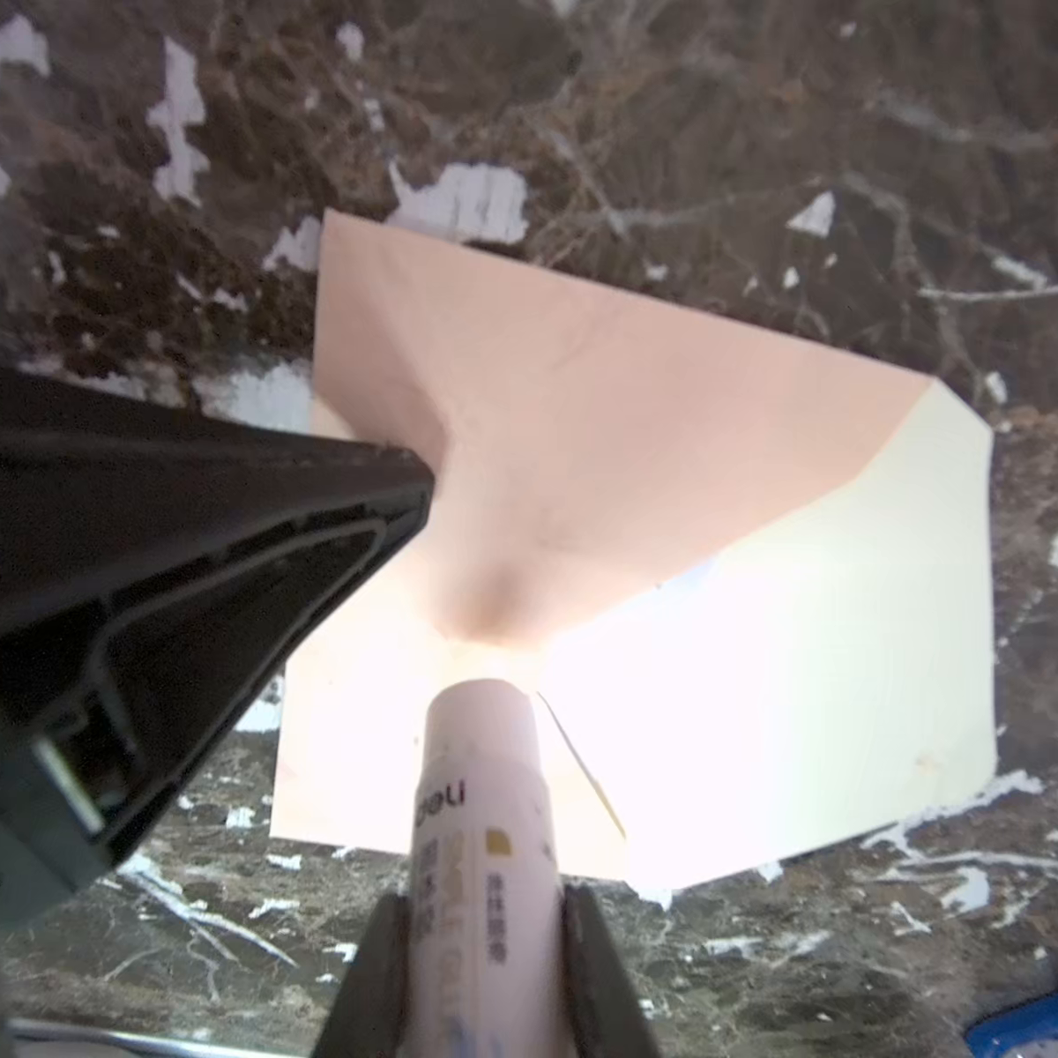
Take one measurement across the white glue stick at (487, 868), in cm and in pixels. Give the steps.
Real size: about 2.2 cm
Edges: (412, 868), (556, 868)
Size in pixels = 556 - 412 = 144 px
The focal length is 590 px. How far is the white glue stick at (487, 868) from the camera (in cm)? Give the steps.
Distance from the camera = focal length * real size / size in pixels = 590 * 2.2 / 144 = 9.0 cm
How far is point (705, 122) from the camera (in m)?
0.093
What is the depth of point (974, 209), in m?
0.099
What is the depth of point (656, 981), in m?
0.227
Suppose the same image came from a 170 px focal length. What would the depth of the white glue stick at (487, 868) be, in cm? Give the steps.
Distance from the camera = focal length * real size / size in pixels = 170 * 2.2 / 144 = 2.6 cm
